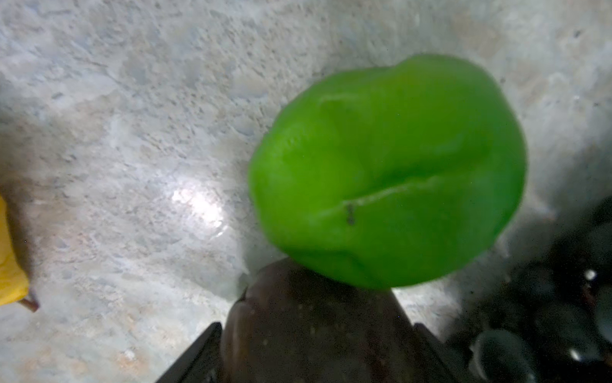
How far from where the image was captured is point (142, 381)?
124 millimetres

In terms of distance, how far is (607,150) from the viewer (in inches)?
3.60

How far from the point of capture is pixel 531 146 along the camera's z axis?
9.1 cm

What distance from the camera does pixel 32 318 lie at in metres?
0.112

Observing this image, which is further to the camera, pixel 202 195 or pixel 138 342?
pixel 138 342

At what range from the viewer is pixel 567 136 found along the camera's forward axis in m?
0.090

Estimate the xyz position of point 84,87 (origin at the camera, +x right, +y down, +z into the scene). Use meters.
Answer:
(-0.070, -0.031, 0.083)

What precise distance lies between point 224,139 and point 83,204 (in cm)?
5.6

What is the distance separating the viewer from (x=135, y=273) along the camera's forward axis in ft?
0.346

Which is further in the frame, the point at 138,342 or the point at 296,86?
the point at 138,342

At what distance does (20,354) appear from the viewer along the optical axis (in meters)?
0.118

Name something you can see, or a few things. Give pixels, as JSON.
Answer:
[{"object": "dark brown fruit", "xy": [312, 348]}]

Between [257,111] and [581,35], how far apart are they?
0.358 ft

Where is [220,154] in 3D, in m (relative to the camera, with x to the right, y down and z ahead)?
(-0.030, -0.012, 0.091)

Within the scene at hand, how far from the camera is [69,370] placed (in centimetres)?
12.1

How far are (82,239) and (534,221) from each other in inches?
6.90

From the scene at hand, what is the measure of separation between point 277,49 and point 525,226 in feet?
0.372

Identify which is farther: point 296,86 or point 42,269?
point 42,269
